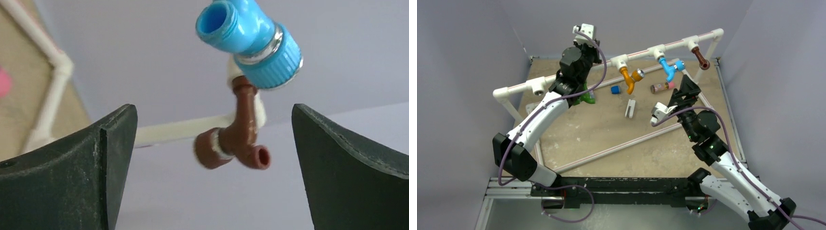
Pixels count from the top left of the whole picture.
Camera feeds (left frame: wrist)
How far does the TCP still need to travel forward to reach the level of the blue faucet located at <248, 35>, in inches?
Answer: The blue faucet located at <248, 35> is 0.9 inches ahead.
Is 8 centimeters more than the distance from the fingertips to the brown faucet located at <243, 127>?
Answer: No
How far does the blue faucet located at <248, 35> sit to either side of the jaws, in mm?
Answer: Roughly 17 millimeters to the right.
